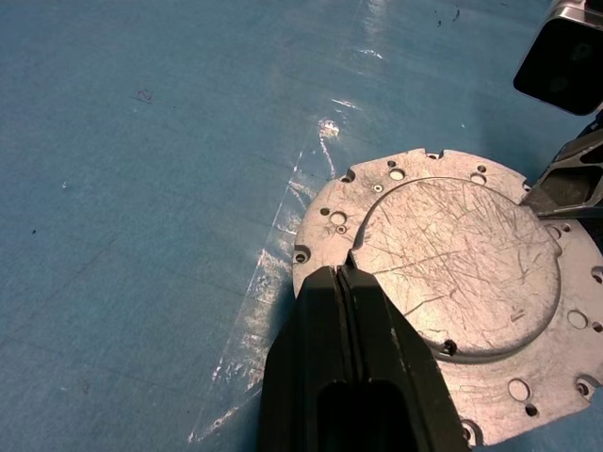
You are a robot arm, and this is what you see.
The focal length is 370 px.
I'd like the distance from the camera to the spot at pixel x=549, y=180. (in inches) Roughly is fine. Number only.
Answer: 5
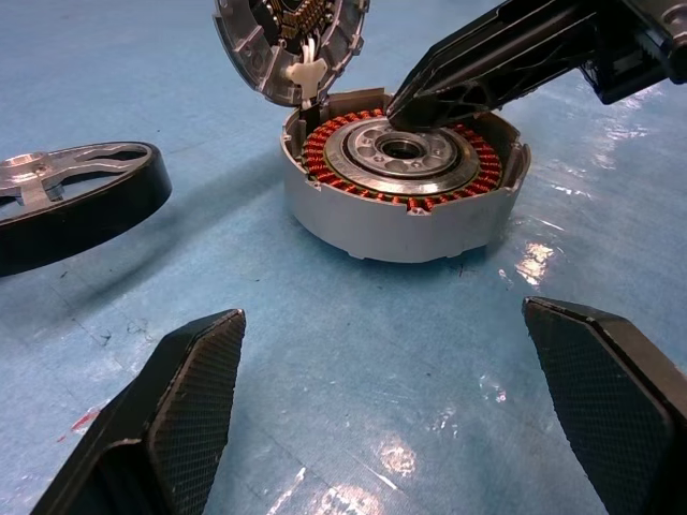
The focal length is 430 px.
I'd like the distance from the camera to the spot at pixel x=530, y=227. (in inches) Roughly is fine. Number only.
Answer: 7
